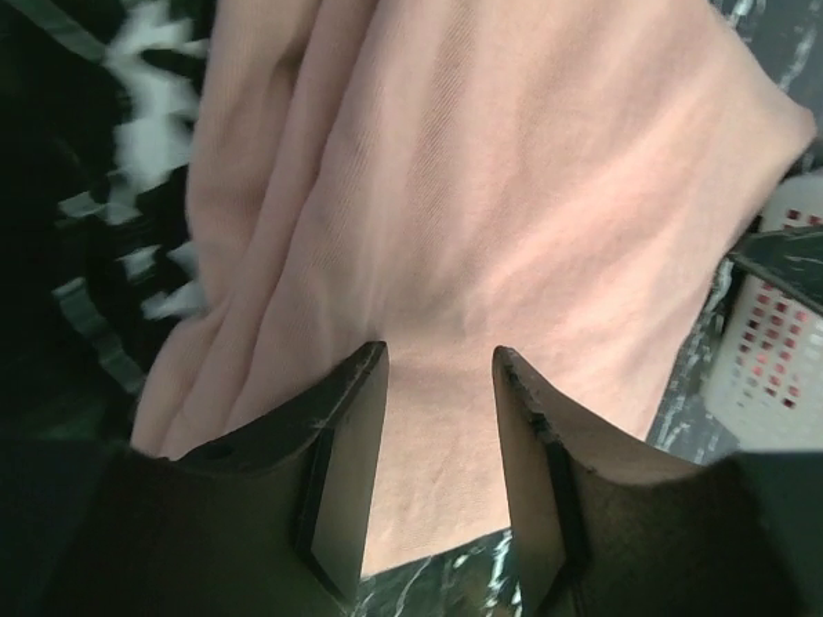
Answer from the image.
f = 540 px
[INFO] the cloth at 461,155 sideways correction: right 0.6 cm
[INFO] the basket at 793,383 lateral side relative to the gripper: right
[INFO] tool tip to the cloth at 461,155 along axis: 3.5 cm
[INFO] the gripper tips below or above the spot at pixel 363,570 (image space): above
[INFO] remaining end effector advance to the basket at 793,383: 10.8 cm
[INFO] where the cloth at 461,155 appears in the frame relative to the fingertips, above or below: above
